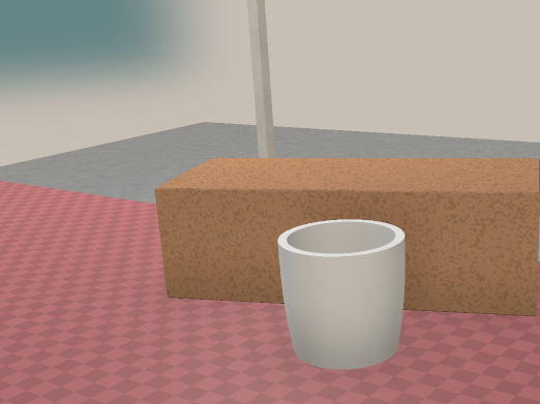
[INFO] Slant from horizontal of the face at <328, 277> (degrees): 89°
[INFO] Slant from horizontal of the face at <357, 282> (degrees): 89°
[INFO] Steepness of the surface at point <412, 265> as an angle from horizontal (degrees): 90°
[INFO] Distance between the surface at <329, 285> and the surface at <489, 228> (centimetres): 11.2 cm
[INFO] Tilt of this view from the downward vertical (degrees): 76°
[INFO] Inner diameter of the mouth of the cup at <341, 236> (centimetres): 5.6 cm
